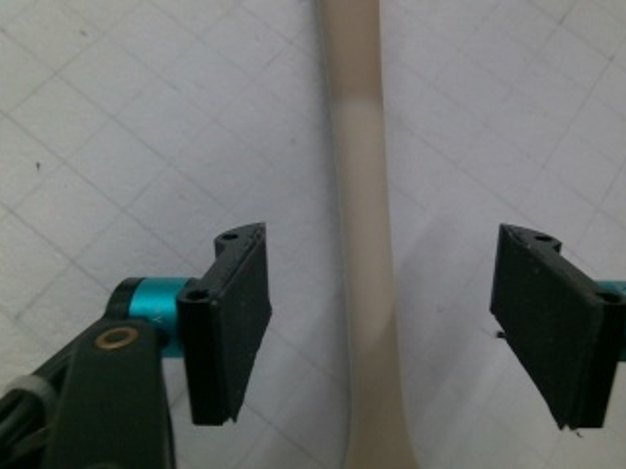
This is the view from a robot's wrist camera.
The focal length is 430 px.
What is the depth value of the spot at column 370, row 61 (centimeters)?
14.1 centimeters
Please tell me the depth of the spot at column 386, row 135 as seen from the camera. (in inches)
5.6 inches
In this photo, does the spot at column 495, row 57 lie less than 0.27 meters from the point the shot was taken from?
yes
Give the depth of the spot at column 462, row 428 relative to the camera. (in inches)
4.7 inches
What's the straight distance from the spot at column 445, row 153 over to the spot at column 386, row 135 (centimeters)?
2.1 centimeters
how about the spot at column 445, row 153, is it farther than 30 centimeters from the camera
no
